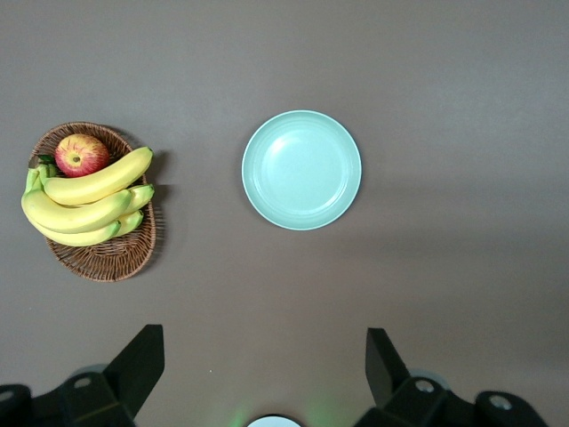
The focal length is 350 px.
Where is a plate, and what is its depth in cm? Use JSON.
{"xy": [302, 170], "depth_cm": 59.4}
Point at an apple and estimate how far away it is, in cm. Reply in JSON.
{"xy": [80, 155], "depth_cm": 53.6}
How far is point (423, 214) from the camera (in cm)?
60.8
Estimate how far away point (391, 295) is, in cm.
64.1
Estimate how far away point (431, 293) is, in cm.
63.7
